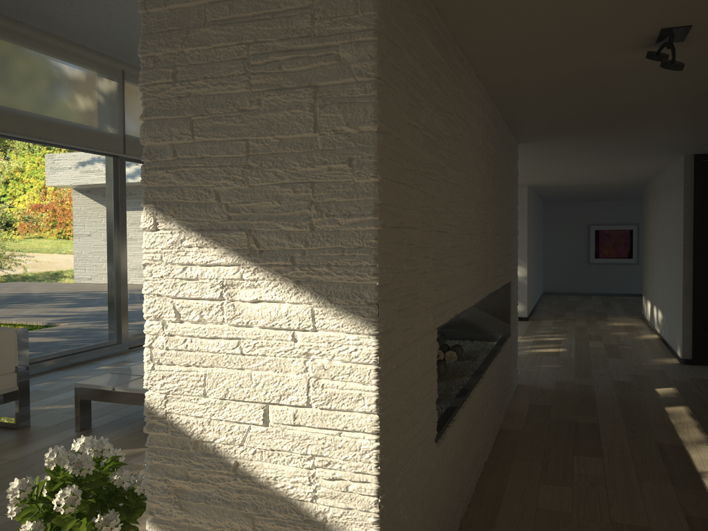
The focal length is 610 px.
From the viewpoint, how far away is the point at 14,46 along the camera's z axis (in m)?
5.17

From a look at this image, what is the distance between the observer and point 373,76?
1.47m

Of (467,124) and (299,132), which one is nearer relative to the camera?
(299,132)

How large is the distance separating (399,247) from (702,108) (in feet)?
9.60

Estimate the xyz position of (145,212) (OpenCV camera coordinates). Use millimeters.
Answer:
(-579, -125, 1703)

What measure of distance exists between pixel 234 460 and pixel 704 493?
2.36m

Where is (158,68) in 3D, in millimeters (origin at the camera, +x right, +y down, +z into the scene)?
(-533, -515, 1672)

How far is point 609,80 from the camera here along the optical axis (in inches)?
118

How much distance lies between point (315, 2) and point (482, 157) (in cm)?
171

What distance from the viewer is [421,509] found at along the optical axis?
188cm

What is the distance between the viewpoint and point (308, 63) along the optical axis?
1.52 m

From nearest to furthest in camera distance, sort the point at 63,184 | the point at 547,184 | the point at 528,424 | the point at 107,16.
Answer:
the point at 528,424, the point at 107,16, the point at 63,184, the point at 547,184

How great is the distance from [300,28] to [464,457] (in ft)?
6.33

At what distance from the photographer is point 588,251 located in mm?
12750

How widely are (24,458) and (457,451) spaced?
7.93ft

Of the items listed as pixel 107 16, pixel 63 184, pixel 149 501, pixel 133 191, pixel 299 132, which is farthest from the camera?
pixel 133 191

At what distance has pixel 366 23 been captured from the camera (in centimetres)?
147

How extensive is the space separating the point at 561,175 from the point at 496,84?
15.9 ft

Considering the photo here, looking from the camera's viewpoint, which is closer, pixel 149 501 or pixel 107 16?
pixel 149 501

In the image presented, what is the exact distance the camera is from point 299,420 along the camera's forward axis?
1.56 metres

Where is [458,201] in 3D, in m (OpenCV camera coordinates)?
(0.42, -0.23, 2.46)

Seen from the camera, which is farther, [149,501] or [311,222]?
[149,501]

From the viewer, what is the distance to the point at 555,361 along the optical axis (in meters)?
5.93
